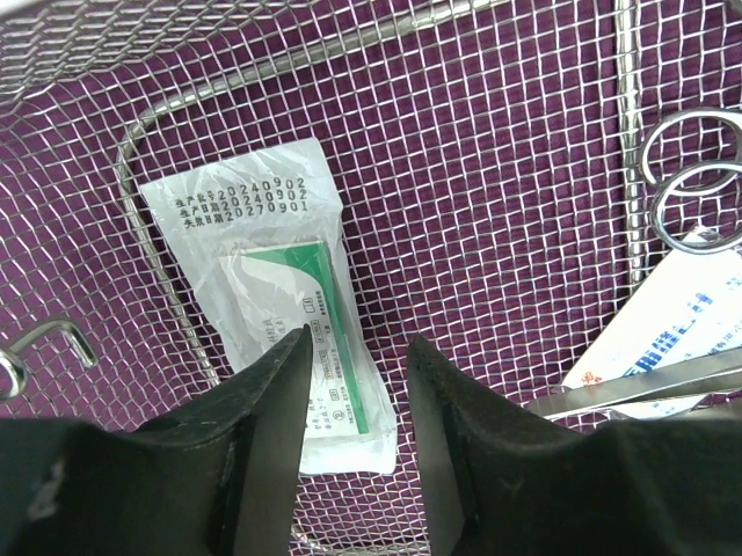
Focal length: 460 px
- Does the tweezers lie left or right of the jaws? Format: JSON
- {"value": "right"}
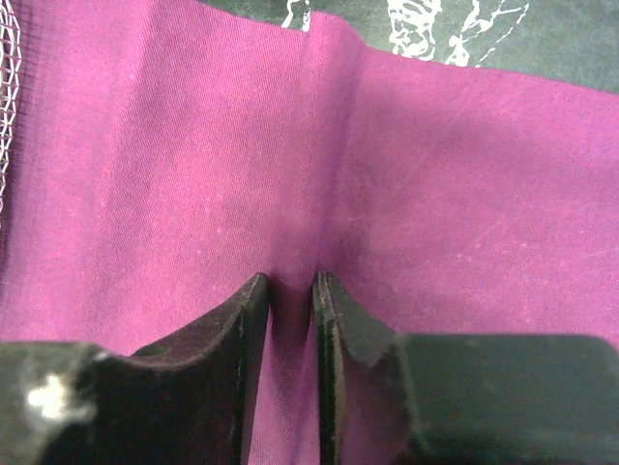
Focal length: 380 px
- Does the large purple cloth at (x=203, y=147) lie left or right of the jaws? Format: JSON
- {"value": "left"}
